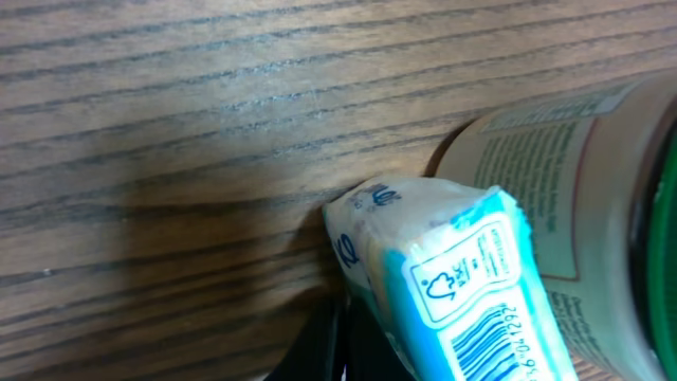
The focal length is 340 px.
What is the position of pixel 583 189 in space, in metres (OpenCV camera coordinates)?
(0.044, 0.000, 0.062)

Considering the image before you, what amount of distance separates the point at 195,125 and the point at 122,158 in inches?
0.74

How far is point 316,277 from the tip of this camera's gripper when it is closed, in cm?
1.1

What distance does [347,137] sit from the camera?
0.101 metres

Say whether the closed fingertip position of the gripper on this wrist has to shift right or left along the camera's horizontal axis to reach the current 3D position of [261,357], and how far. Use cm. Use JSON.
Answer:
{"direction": "left", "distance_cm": 2.1}

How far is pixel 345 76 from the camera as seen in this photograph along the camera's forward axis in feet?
0.328

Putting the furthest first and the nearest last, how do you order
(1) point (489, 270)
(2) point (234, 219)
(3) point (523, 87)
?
(3) point (523, 87)
(2) point (234, 219)
(1) point (489, 270)

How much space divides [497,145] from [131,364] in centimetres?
10.8

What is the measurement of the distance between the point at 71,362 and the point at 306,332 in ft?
0.193

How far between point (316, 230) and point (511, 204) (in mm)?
52

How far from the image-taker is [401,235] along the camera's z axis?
2.62 inches

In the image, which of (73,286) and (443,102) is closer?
(73,286)

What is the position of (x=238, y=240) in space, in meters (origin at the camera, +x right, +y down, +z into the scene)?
(-0.027, 0.013, 0.092)

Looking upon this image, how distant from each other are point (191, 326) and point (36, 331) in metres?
0.033

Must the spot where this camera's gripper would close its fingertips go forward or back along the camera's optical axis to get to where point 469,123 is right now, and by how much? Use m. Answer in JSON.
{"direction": "forward", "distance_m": 0.020}

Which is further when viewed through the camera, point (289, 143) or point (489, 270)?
point (289, 143)

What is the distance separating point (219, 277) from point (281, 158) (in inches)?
1.42

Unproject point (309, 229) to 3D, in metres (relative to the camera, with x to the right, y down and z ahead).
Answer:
(-0.009, 0.011, 0.098)

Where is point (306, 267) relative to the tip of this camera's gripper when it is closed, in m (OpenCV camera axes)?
(-0.008, -0.012, 0.003)

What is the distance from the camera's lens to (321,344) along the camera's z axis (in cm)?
6.6

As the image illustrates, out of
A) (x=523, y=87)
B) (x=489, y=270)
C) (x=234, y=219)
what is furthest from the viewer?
(x=523, y=87)

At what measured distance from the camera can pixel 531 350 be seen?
0.070 m

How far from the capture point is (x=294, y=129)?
9.6 centimetres

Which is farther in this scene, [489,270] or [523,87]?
[523,87]

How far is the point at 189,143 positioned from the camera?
0.286 feet

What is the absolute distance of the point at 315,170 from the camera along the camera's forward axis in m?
0.098

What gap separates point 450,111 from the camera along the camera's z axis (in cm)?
11.2
